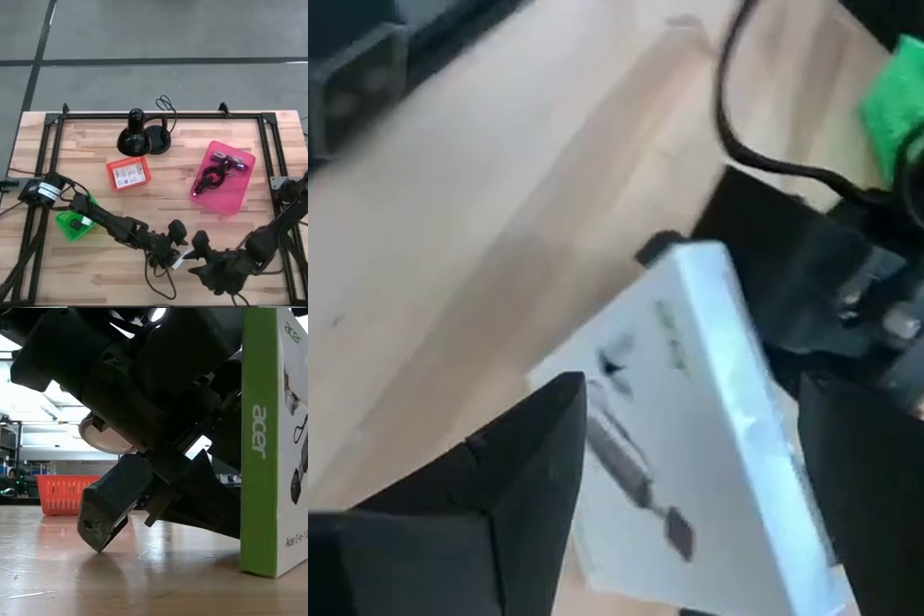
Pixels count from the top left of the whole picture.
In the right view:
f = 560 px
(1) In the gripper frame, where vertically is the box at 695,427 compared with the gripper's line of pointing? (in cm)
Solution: Down 1.8cm
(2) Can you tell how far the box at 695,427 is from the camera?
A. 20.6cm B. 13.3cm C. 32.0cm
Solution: B. 13.3cm
